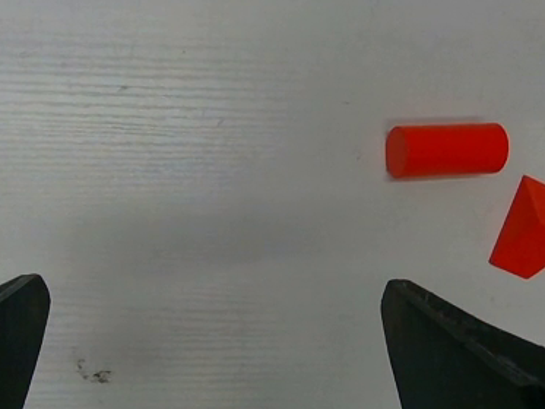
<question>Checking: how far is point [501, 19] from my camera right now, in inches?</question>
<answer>~11.4in.</answer>
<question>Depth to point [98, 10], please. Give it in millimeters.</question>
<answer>~246mm.</answer>
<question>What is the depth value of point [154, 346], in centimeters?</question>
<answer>~25.7cm.</answer>
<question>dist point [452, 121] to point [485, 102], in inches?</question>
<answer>~0.8in.</answer>
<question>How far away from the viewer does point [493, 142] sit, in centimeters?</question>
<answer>~26.5cm.</answer>
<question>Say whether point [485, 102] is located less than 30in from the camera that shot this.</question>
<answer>Yes.</answer>
